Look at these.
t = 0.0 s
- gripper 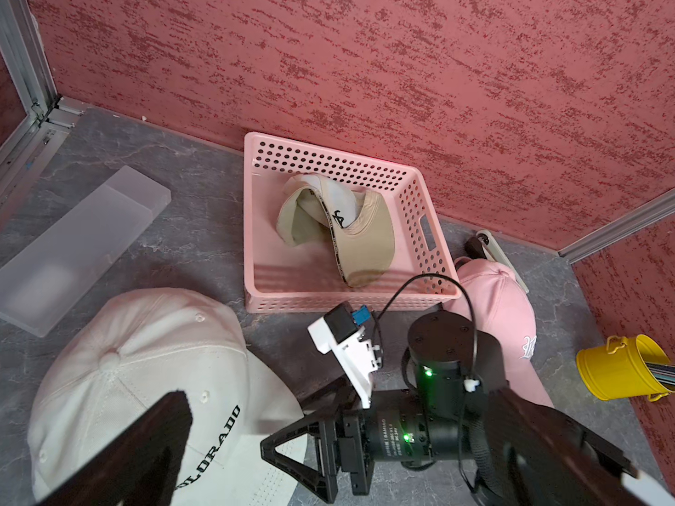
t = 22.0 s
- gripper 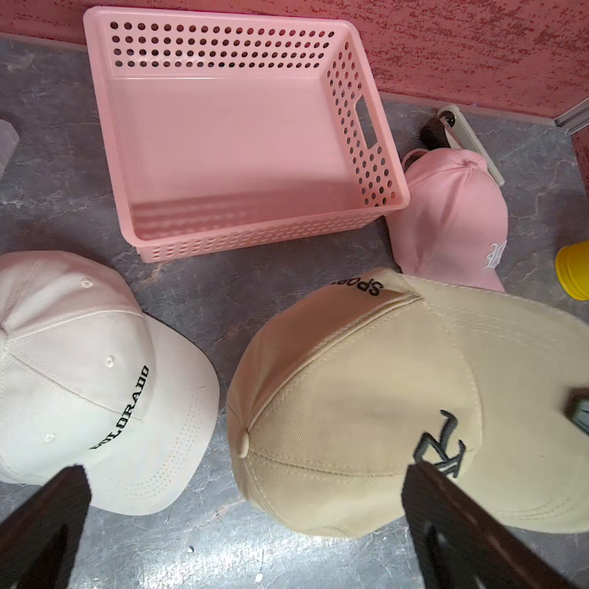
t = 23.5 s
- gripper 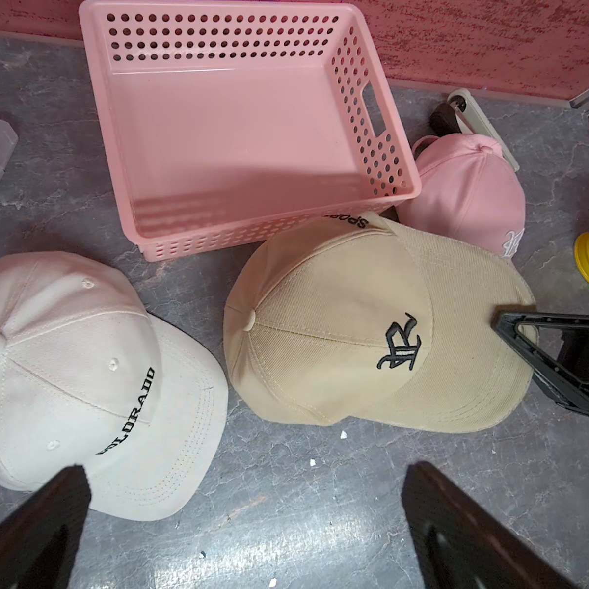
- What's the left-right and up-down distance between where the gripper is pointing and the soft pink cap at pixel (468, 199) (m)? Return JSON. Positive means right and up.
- {"right_m": 0.263, "up_m": 0.003}
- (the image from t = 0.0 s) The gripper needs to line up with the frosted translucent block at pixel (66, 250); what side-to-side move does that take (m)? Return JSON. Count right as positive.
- {"right_m": -0.308}
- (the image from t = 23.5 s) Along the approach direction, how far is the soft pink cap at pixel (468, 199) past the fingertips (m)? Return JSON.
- {"estimate_m": 0.334}
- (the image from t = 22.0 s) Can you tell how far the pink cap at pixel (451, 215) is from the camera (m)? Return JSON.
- {"estimate_m": 0.410}
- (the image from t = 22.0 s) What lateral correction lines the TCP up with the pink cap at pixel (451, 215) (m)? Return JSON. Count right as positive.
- {"right_m": 0.255}
